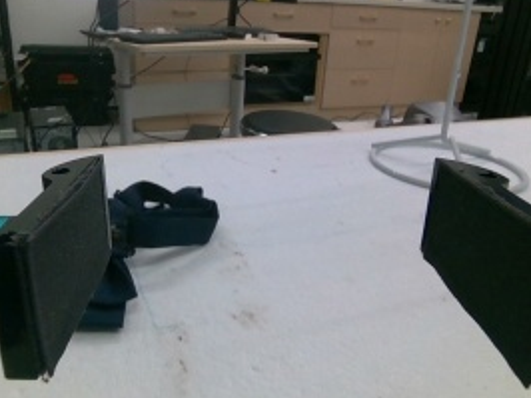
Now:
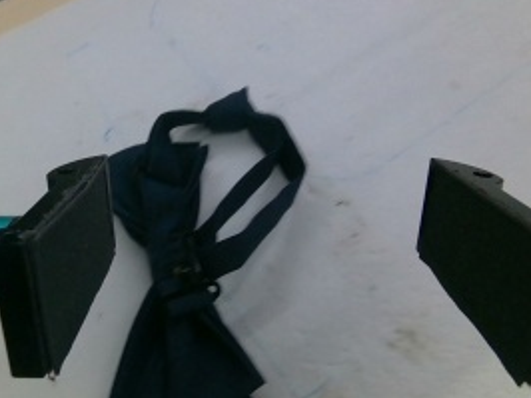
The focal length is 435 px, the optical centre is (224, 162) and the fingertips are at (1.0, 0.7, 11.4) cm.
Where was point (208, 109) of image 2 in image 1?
[173, 192]
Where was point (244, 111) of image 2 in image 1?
[195, 196]
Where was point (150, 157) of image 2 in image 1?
[132, 214]
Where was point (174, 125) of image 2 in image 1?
[148, 198]
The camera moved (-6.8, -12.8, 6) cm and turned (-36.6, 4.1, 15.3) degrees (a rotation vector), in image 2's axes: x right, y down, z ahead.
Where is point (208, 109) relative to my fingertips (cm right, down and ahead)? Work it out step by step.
Match in image 1: (173, 192)
Lens distortion: small
Corrected for the turn = (173, 192) rotated by (36.6, -4.1, -15.3) degrees = (98, -93)
Disparity in y = -93 - 109 = -202 px
Pixels from centre = -93 - 162 = -255 px
Depth = (focal length * move down - pixels from centre * move ahead) / disparity = (435 * (-12.8) - (-255) * 6) / (-202) = (-5568 - (-1530)) / (-202) = -4038 / (-202) = 20.0 cm
Right of the camera = (x - centre x) * depth / focal length = (208 - 224) * 20.0 / 435 = -0.7 cm
Down from the camera = (y - centre y) * depth / focal length = (109 - 162) * 20.0 / 435 = -2.4 cm
From the fingertips = (right, down, depth) - fingertips = (-0.7, -2.4, 20.0) - (1.0, 0.7, 11.4) = (-1.7, -3.1, 8.6) cm
Would the fingertips close on that exact spot? no
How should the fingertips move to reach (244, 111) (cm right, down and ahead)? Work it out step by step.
Match in image 1: (195, 196)
Lens distortion: small
Corrected for the turn = (195, 196) rotated by (36.6, -4.1, -15.3) degrees = (124, -95)
Disparity in y = -95 - 111 = -206 px
Pixels from centre = -95 - 162 = -257 px
Depth = (focal length * move down - pixels from centre * move ahead) / disparity = (435 * (-12.8) - (-257) * 6) / (-206) = (-5568 - (-1542)) / (-206) = -4026 / (-206) = 19.5 cm
Right of the camera = (x - centre x) * depth / focal length = (244 - 224) * 19.5 / 435 = 0.9 cm
Down from the camera = (y - centre y) * depth / focal length = (111 - 162) * 19.5 / 435 = -2.3 cm
From the fingertips = (right, down, depth) - fingertips = (0.9, -2.3, 19.5) - (1.0, 0.7, 11.4) = (-0.1, -3.0, 8.1) cm
Would the fingertips close on that exact spot? no
